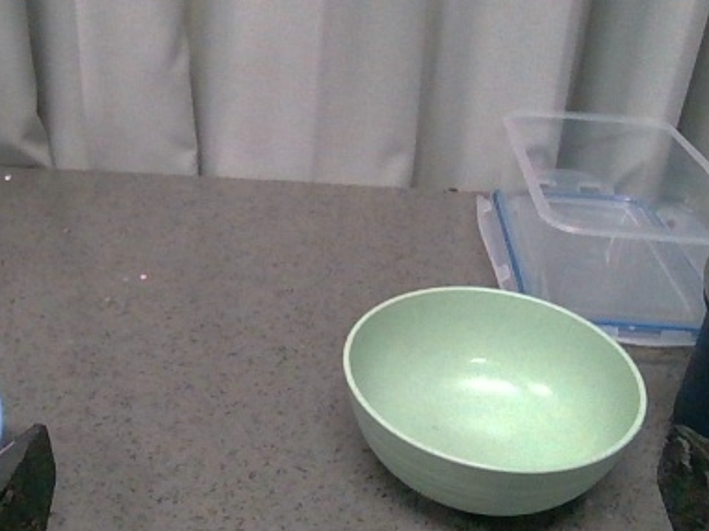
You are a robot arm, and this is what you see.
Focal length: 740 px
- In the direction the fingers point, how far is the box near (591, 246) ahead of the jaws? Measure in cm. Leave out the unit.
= 31.4
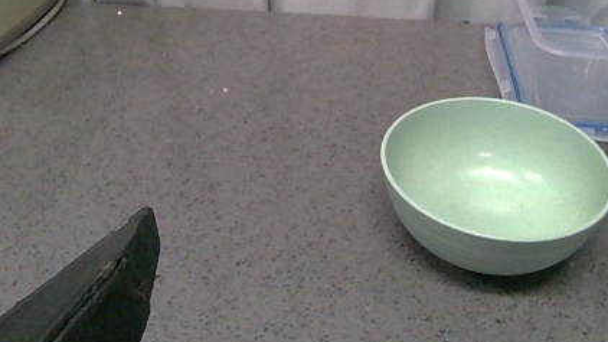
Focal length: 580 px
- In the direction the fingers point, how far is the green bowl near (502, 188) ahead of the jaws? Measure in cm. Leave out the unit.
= 23.4
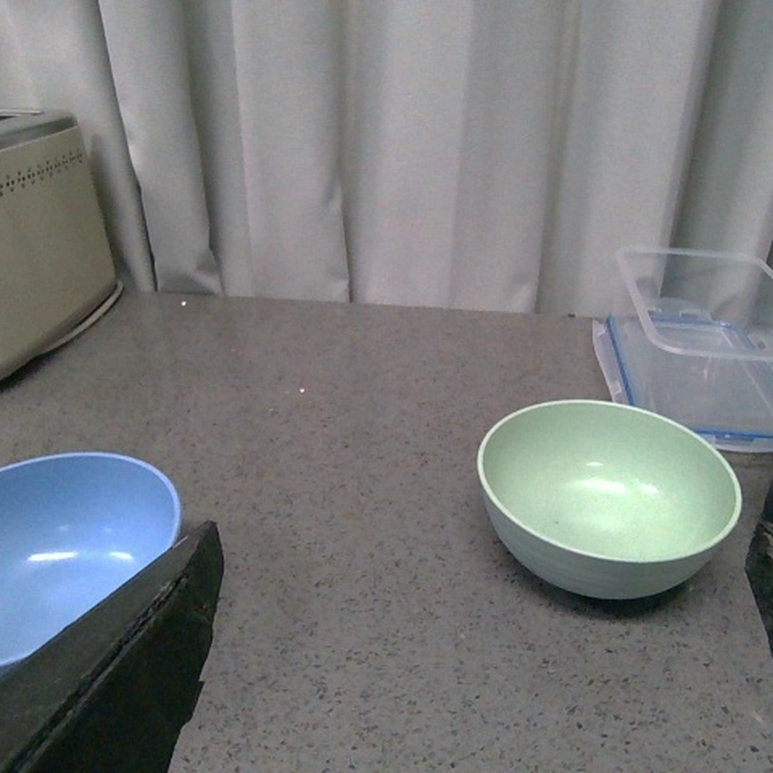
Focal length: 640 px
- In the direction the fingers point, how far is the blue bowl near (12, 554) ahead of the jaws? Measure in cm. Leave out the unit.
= 17.8
